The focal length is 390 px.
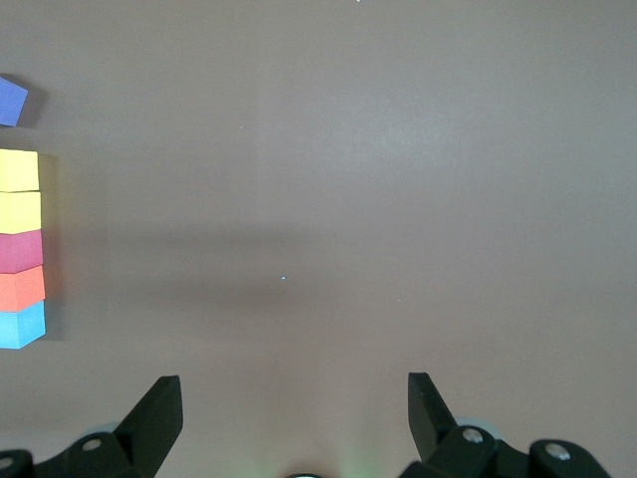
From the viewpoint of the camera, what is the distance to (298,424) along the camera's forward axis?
0.682m

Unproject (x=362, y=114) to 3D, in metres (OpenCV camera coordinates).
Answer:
(0.064, -0.195, 0.592)

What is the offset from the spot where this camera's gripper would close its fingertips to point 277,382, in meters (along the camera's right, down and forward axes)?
(-0.065, 0.188, 0.505)

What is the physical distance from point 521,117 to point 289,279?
445 millimetres

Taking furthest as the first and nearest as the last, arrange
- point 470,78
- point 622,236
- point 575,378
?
1. point 575,378
2. point 622,236
3. point 470,78

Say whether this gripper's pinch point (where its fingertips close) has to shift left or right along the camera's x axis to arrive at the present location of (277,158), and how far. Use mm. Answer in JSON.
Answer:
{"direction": "left", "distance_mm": 58}

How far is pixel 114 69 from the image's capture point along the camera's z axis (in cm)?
58.2

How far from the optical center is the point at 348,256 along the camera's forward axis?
63.0 cm

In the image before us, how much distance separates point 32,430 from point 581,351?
97.9 cm

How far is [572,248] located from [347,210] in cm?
37.4

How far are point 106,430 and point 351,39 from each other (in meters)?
0.782

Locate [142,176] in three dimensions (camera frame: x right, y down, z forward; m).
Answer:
(-0.283, -0.102, 0.610)

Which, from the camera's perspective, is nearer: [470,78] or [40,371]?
[470,78]

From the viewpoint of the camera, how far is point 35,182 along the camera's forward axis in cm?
60.6

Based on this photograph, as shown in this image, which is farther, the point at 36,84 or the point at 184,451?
the point at 184,451

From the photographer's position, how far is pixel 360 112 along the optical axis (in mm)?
592

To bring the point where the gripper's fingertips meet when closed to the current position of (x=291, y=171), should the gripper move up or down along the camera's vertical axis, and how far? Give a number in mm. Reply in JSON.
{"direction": "up", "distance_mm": 168}

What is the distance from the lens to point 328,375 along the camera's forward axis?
66.6 centimetres

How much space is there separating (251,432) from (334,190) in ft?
1.487

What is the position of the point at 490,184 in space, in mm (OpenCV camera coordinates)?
(269, -89, 609)

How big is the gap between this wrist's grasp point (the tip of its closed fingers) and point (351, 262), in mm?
473

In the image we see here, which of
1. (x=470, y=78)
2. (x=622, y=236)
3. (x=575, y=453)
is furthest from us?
(x=622, y=236)

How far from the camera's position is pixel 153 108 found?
59.2 cm

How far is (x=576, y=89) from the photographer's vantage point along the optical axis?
584 mm

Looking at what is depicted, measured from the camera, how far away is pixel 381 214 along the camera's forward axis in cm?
61.9

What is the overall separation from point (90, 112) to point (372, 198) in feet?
1.513
